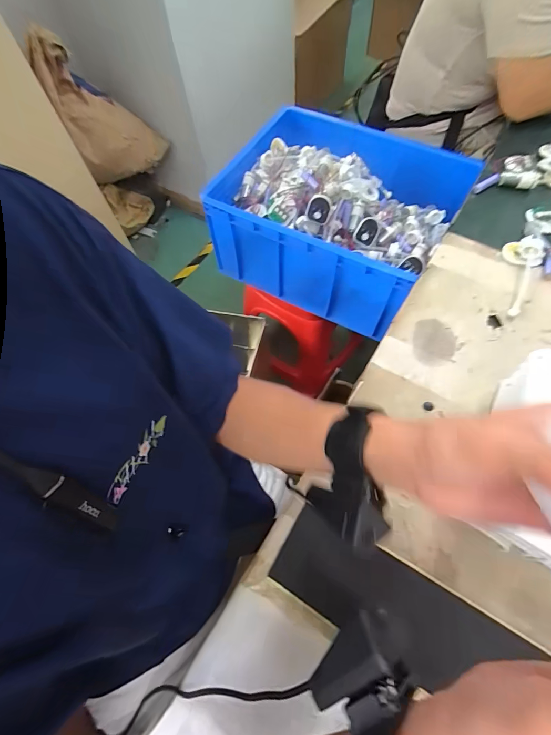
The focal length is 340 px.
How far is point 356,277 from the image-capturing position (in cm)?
69.8

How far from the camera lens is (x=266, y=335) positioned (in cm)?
104.1

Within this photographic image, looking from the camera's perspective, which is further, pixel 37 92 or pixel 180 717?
pixel 37 92

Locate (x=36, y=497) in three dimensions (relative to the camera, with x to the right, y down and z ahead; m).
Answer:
(-0.135, 0.073, 0.193)

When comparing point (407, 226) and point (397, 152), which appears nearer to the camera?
point (407, 226)

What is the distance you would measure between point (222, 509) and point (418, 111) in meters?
1.03

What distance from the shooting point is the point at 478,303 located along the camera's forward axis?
1.756 feet

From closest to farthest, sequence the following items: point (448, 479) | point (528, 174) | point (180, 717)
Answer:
point (448, 479)
point (180, 717)
point (528, 174)

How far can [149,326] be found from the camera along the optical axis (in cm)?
25.0

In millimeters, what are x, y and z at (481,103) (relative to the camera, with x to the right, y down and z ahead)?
(469, -600, 779)

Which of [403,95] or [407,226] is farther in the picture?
[403,95]

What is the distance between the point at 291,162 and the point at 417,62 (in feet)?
1.22

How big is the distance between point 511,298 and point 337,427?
0.43 meters

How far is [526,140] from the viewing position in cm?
79.5

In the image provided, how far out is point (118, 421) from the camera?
0.23 metres

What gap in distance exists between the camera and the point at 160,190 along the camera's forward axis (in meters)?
1.77

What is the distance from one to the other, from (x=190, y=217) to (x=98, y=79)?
1.952 feet

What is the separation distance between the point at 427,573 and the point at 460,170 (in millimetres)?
904

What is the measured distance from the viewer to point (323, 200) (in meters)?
0.71

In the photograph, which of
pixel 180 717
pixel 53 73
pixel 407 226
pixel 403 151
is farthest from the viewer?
pixel 53 73

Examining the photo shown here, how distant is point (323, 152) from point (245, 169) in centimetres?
18.6

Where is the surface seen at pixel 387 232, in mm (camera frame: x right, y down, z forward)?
(245, -295, 750)

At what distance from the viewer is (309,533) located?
41.5 centimetres
